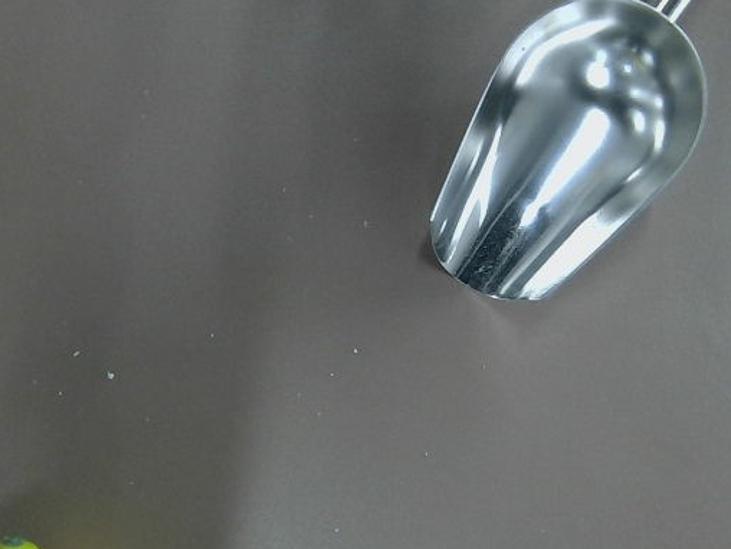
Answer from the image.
1. how far is pixel [612, 9] from pixel [279, 291] in real life
(in cm)
20.1 centimeters.
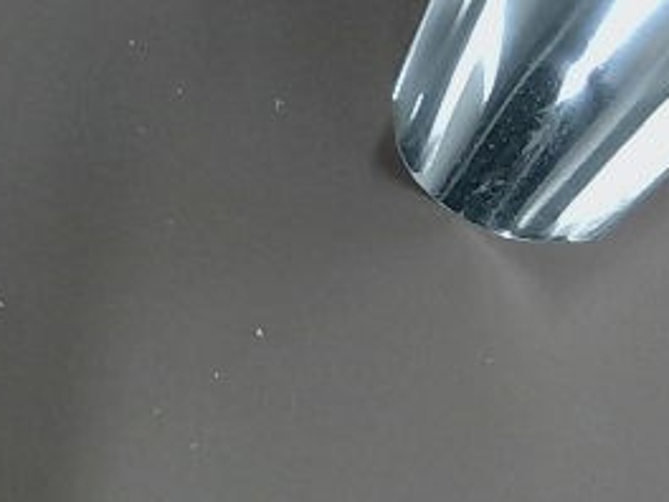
2. how far is pixel [100, 125] from pixel [617, 368] in real life
(in cm)
16.0 centimeters.
